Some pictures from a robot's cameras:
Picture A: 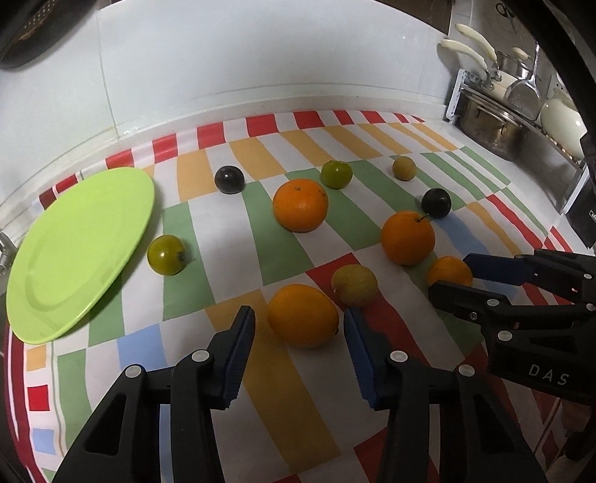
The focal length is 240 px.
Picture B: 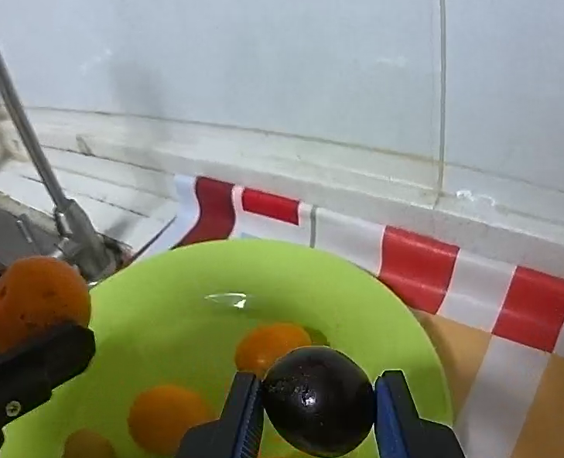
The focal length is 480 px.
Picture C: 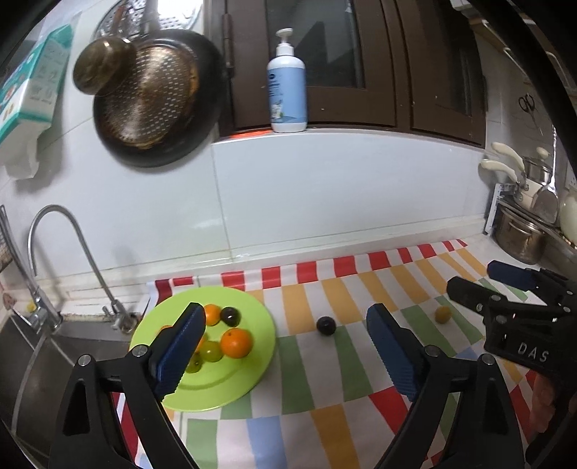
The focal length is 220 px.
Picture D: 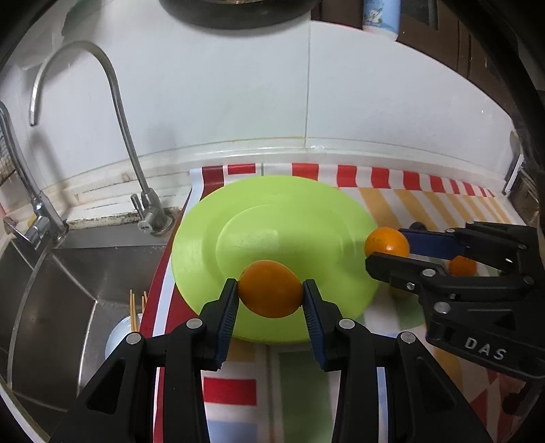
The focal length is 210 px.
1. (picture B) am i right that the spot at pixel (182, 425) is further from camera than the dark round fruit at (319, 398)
Yes
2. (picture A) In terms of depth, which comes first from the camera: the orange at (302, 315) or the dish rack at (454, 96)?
The orange
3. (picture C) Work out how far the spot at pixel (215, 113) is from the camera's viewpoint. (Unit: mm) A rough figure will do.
264 mm
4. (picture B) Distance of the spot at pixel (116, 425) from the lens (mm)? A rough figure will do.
211 mm
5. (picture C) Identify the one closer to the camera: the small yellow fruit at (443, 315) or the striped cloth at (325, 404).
The striped cloth
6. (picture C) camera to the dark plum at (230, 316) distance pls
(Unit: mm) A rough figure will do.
295 mm
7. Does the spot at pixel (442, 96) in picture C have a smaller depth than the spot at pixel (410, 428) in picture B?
No
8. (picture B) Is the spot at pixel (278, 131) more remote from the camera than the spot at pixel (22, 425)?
Yes
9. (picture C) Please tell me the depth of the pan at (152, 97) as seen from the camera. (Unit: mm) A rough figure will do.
206 mm
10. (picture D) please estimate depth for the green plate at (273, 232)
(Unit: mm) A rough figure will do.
233 mm
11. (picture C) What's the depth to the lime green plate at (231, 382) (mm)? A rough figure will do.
218 mm
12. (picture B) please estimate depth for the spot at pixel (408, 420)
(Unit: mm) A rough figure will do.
92 mm
